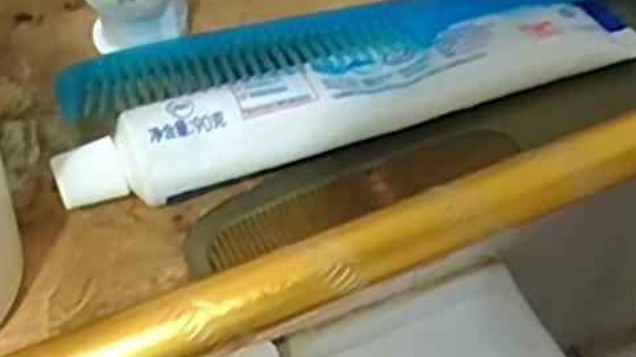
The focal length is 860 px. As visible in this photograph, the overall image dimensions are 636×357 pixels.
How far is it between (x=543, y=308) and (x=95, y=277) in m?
0.95

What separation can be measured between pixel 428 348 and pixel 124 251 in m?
0.52

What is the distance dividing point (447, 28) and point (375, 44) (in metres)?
0.02

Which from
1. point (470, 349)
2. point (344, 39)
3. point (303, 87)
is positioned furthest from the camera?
point (470, 349)

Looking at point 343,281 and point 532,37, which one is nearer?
point 343,281

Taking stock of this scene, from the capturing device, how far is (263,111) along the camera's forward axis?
233 mm

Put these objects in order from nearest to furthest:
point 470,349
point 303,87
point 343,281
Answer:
point 343,281, point 303,87, point 470,349

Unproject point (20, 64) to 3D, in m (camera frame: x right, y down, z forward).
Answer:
(-0.095, -0.036, 0.274)

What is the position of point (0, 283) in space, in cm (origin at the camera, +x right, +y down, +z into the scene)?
(-7.8, 2.6, 21.0)

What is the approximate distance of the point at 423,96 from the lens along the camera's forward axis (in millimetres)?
244

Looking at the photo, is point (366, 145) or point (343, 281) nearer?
point (343, 281)

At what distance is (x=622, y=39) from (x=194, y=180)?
5.48 inches

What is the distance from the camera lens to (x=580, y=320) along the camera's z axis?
1079 millimetres

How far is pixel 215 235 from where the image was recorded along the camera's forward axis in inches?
9.15

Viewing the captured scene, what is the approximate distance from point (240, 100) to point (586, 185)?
97mm

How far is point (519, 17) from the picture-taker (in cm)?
26.9

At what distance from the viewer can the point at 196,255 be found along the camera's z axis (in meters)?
0.23

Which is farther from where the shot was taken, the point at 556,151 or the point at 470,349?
the point at 470,349

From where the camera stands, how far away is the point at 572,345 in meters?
1.13

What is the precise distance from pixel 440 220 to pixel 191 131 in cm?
7.0

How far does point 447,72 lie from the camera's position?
0.25 m

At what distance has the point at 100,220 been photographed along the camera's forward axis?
0.784ft

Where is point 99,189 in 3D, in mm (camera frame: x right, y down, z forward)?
(-58, 3, 227)
